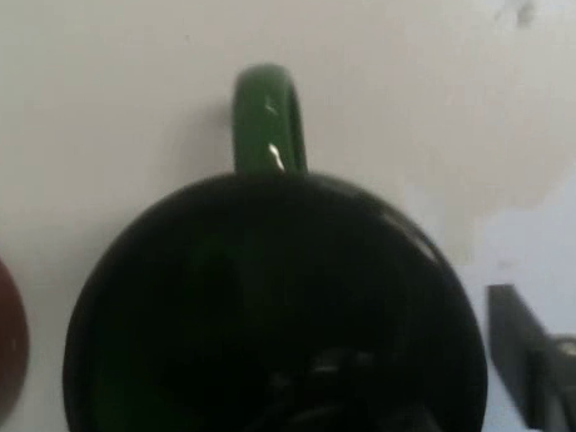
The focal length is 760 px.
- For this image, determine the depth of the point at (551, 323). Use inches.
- 10.2 inches
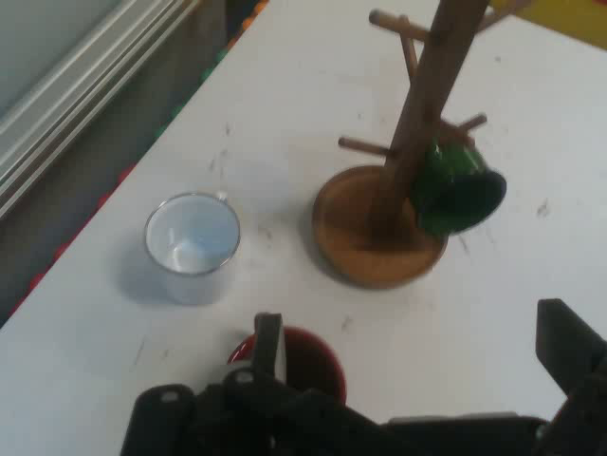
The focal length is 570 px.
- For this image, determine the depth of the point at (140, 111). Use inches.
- 35.3 inches
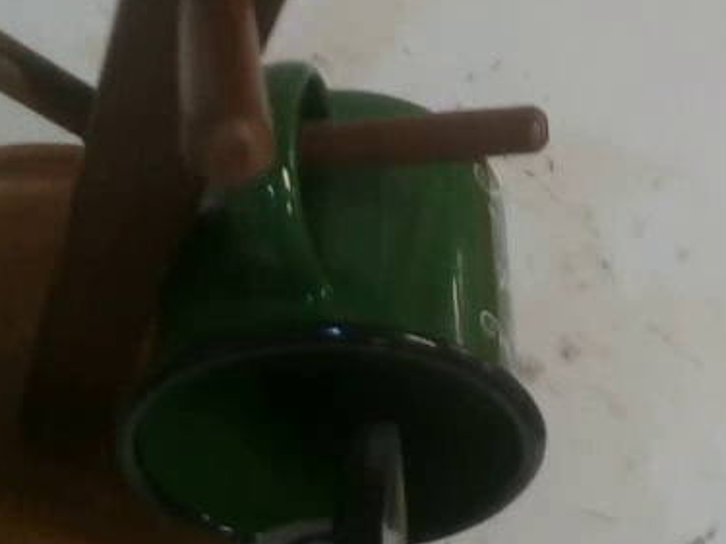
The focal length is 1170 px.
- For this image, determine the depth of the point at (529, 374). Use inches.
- 16.2 inches
